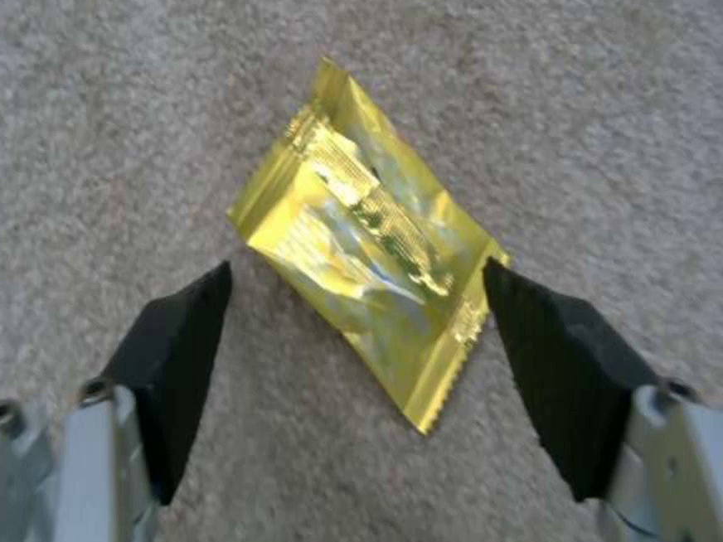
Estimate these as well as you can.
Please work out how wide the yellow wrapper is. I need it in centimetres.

5.0

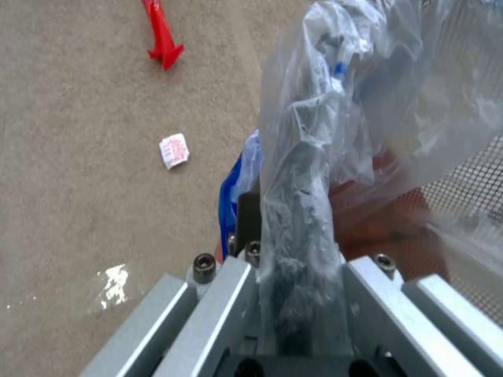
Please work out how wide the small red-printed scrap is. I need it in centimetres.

4.8

